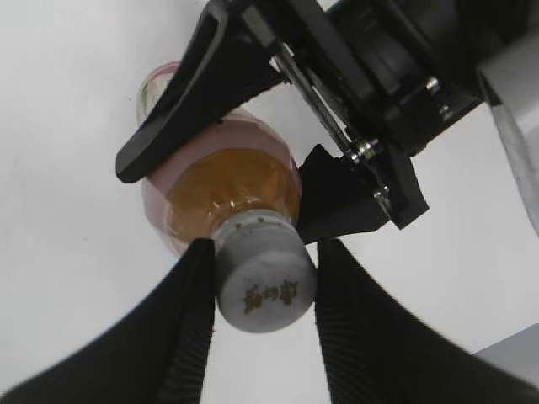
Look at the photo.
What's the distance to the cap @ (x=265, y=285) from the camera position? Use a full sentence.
Looking through the camera, the cap @ (x=265, y=285) is about 111 mm away.
